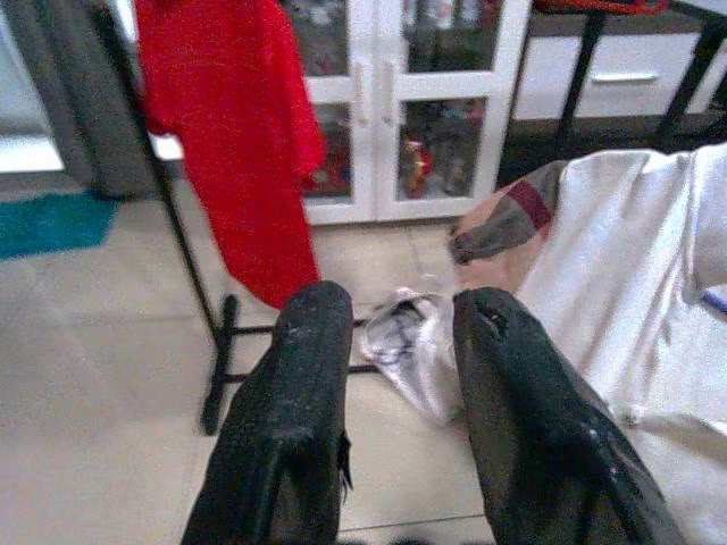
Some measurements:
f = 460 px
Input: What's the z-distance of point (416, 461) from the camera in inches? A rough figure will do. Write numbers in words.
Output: Thirty-three inches
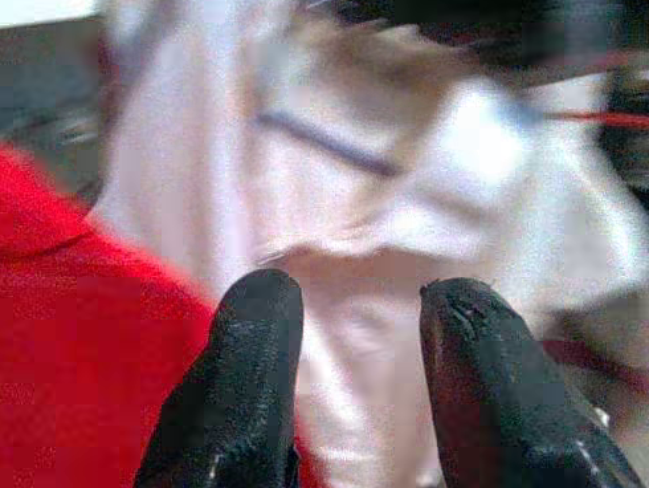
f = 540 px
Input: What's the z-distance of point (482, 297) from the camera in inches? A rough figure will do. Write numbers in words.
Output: Three inches
